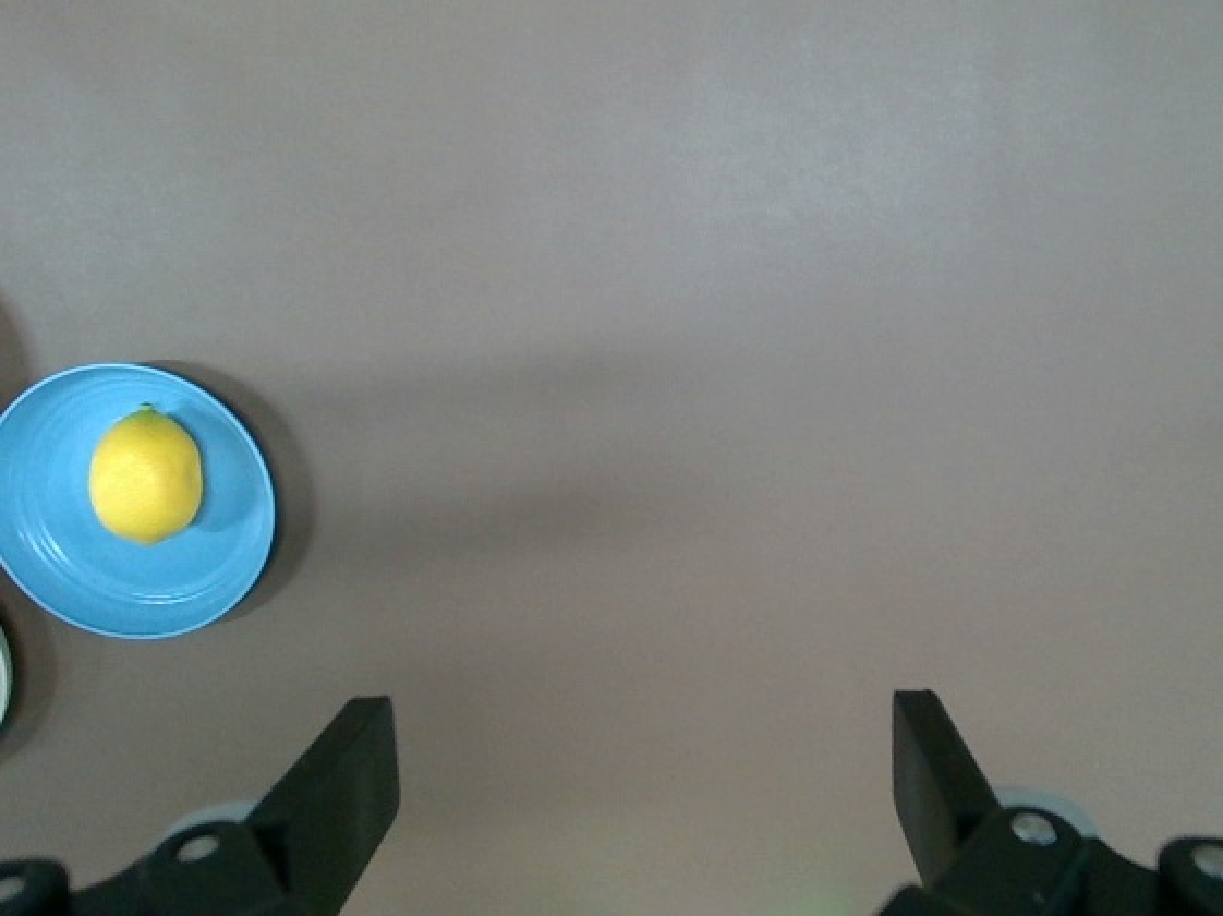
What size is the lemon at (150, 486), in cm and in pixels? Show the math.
Real size ≈ 8.0 cm
Opposite edges: (113, 424), (177, 530)
Size in the image = √((177 − 113)² + (530 − 424)²) = 124 px
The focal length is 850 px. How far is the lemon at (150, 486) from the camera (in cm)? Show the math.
Distance from the camera = focal length × real size / size in the image = 850 × 8.0 / 124 = 54.8 cm
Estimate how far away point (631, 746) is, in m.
0.647
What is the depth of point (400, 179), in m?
0.568
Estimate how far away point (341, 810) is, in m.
0.125
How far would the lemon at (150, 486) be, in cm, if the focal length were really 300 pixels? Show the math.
Distance from the camera = focal length × real size / size in the image = 300 × 8.0 / 124 = 19.4 cm
